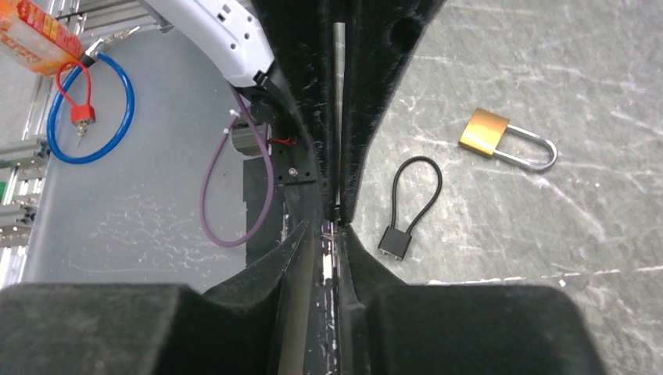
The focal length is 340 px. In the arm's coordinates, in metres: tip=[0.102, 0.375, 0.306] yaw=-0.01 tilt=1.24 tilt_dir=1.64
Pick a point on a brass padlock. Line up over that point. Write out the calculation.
Brass padlock: pixel (489, 125)
Spot straight below the gripper: (385, 282)
Gap right in the image ≈ 0.144 m
Gap up in the image ≈ 0.192 m
Image right, in the arm's axes = (cos(yaw), sin(yaw)) = (cos(-0.01), sin(-0.01)) = (1.000, -0.010)
Image up, in the arm's axes = (-sin(yaw), cos(yaw)) = (0.010, 1.000)
Move = gap right × image right + gap up × image up = 0.144 × (1.000, -0.010) + 0.192 × (0.010, 1.000) = (0.146, 0.191) m
New position = tip + move = (0.102, 0.375) + (0.146, 0.191) = (0.248, 0.566) m
Length of the move = √(0.146² + 0.191²) = 0.240 m
Already lined up (within 0.02 m)? 0.240 ≥ 0.02, so no
